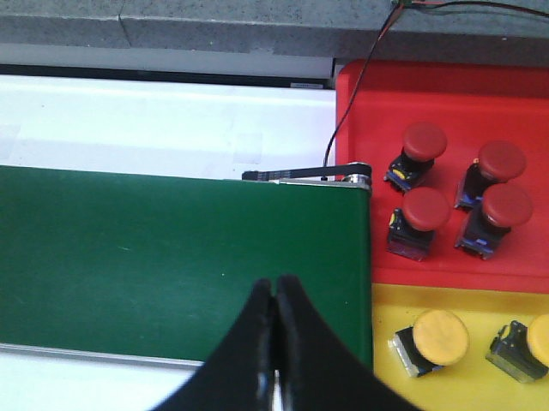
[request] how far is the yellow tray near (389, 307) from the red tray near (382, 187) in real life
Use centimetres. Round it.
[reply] It's about 12 cm.
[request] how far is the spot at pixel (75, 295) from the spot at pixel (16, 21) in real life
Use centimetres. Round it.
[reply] It's about 31 cm.
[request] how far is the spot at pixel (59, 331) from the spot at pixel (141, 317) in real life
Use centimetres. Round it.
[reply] It's about 6 cm.
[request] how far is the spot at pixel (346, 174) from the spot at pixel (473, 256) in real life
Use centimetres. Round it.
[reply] It's about 15 cm.
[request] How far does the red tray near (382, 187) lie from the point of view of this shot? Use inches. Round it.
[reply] The red tray near (382, 187) sits about 17 in away.
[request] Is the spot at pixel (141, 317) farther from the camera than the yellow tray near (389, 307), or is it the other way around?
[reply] That's the yellow tray near (389, 307).
